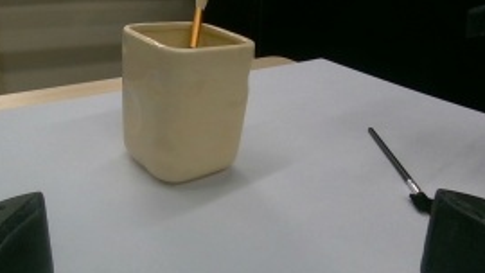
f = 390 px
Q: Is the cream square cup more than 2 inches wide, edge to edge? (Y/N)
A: Y
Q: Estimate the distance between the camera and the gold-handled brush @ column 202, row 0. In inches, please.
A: 13.0
